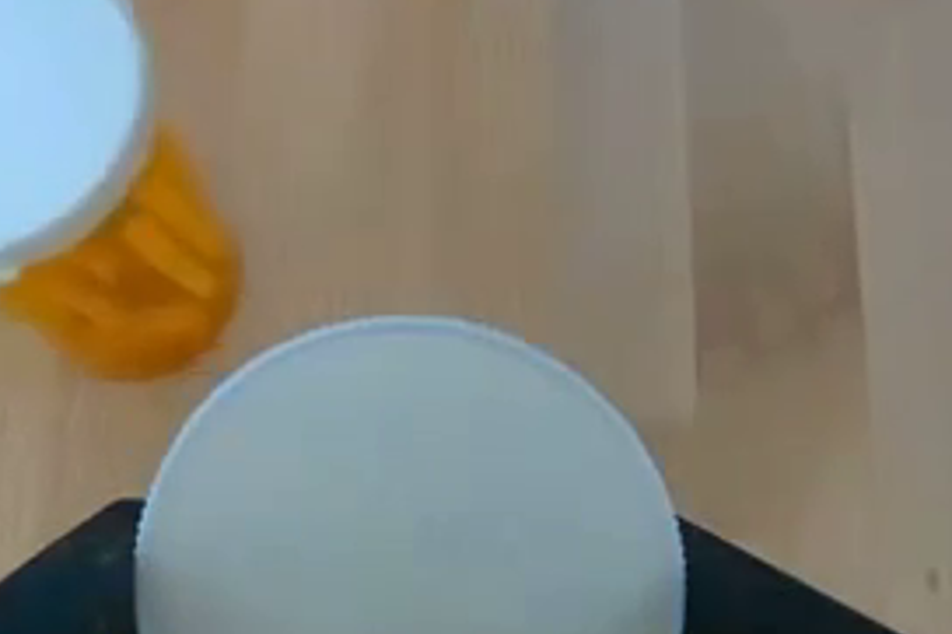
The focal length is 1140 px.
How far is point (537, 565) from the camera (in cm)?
10.2
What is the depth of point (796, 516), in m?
0.32
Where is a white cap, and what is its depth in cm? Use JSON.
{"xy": [414, 537], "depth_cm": 10.4}
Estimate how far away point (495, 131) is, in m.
0.22
